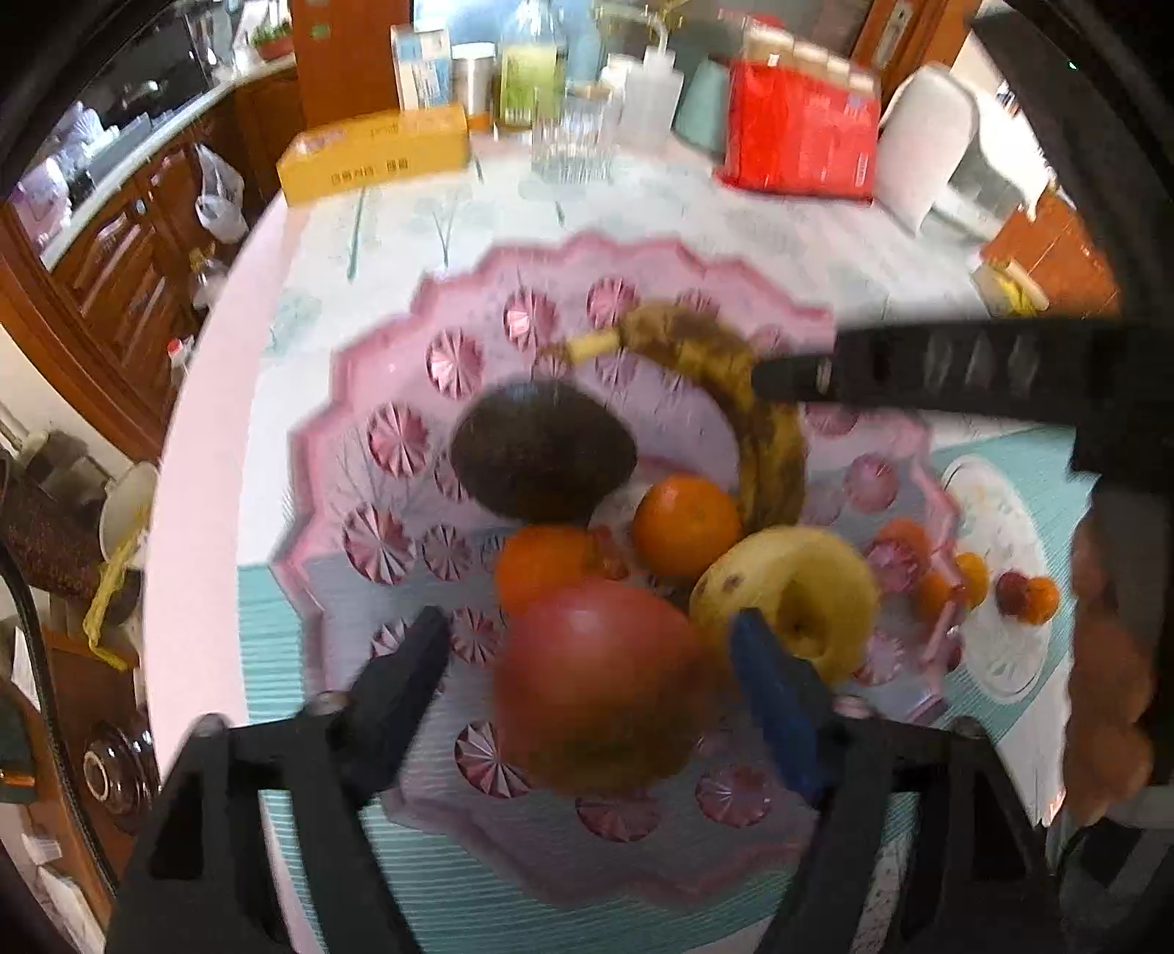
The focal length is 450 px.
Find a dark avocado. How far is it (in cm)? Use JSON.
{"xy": [540, 452], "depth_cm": 15.5}
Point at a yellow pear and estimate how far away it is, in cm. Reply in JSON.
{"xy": [813, 588], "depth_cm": 13.6}
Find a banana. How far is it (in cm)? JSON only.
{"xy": [687, 343], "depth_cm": 19.2}
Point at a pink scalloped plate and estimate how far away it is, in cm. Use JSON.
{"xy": [389, 534], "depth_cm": 15.4}
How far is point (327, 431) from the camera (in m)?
0.143
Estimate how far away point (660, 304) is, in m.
0.198
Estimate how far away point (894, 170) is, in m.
0.411
